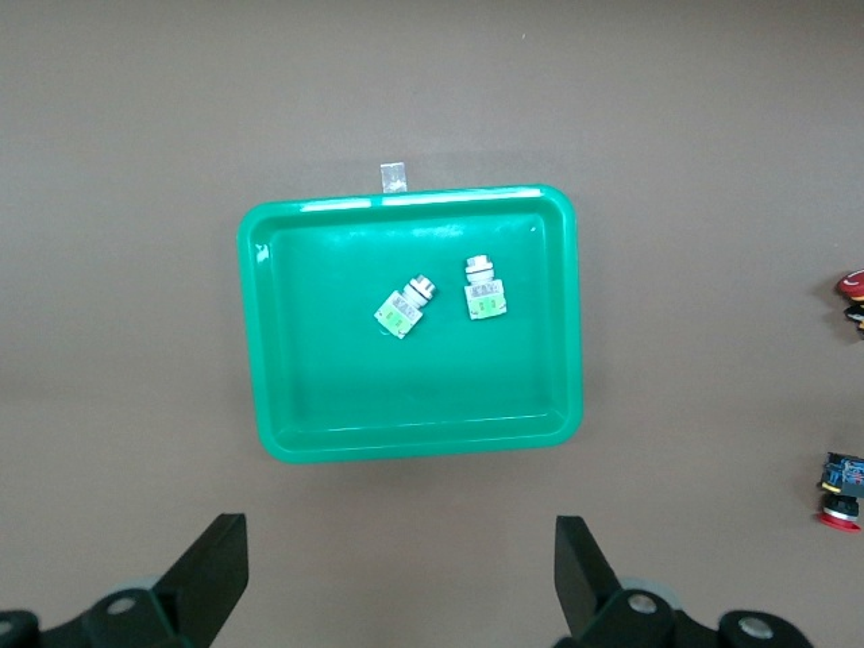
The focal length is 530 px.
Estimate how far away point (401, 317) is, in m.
0.520
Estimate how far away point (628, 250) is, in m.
0.544
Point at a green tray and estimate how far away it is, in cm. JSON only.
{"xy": [343, 390], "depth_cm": 55.1}
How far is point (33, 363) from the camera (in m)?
0.542
